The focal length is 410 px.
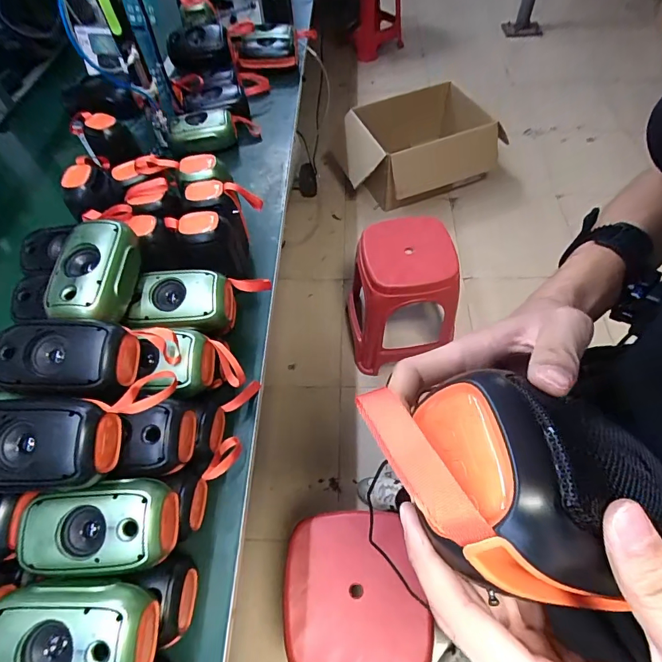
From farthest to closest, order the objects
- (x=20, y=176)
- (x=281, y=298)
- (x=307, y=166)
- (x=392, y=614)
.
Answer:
1. (x=307, y=166)
2. (x=281, y=298)
3. (x=20, y=176)
4. (x=392, y=614)

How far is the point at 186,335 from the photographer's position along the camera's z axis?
56.2cm

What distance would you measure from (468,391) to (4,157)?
1609mm

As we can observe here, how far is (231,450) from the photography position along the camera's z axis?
61.8 cm

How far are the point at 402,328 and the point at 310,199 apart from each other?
1.072 metres

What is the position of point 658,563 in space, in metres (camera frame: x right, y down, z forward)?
(0.110, 0.078, 0.139)

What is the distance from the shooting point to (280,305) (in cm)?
180.6

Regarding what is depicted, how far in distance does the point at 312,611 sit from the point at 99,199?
2.824ft

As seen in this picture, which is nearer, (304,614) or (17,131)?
(304,614)

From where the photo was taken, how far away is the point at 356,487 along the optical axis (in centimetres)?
134.2

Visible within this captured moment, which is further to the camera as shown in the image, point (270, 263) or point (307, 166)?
point (307, 166)

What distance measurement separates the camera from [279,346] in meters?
1.646

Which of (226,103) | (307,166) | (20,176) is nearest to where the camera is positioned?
(226,103)

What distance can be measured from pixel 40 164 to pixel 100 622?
1364 millimetres

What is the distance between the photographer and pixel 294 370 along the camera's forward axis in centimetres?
163.1

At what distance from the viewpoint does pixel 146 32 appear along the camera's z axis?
788 millimetres

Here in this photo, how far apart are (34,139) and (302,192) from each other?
1.417m

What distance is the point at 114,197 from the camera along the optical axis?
0.745 meters

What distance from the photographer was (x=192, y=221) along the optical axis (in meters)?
0.669

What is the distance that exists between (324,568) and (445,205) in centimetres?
219.8

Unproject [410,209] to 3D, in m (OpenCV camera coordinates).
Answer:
(0.472, -0.724, 2.457)

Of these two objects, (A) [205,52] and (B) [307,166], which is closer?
(A) [205,52]

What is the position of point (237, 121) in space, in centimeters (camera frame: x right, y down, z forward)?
(-23.7, -53.2, 104.6)
